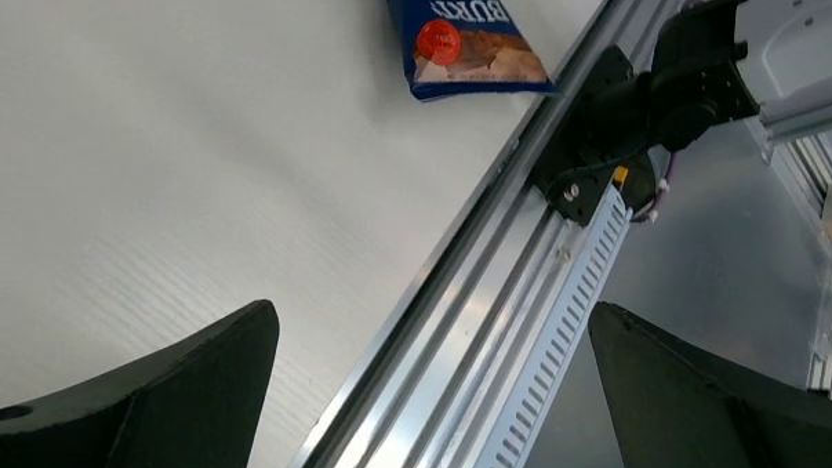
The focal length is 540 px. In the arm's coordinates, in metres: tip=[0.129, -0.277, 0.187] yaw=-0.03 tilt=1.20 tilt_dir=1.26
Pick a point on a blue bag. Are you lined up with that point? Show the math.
Blue bag: pixel (461, 40)
Where the gripper would land if lowered straight down: (245, 344)
Gap right in the image ≈ 0.115 m
Gap up in the image ≈ 0.212 m
Image right, in the arm's axes = (cos(yaw), sin(yaw)) = (cos(-0.03), sin(-0.03)) = (1.000, -0.030)
Image up, in the arm's axes = (-sin(yaw), cos(yaw)) = (0.030, 1.000)
Move = gap right · image right + gap up · image up = 0.115 · (1.000, -0.030) + 0.212 · (0.030, 1.000) = (0.121, 0.209) m
New position = tip + move = (0.129, -0.277) + (0.121, 0.209) = (0.250, -0.068) m
Length of the move = √(0.121² + 0.209²) = 0.241 m
Lined up (within 0.02 m)? 0.241 ≥ 0.02, so no
